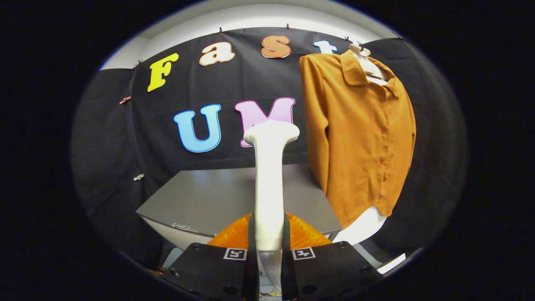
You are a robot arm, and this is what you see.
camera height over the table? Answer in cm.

23.6 centimetres

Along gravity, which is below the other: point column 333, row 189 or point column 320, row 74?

point column 333, row 189

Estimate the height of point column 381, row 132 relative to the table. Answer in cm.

17.0 centimetres

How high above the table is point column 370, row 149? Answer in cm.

11.6 centimetres

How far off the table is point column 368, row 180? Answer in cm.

0.0 centimetres

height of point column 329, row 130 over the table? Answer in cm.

17.4 centimetres

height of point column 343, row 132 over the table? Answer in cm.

16.9 centimetres

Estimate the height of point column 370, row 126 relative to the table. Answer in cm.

18.9 centimetres

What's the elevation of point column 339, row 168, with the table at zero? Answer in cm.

6.7 centimetres

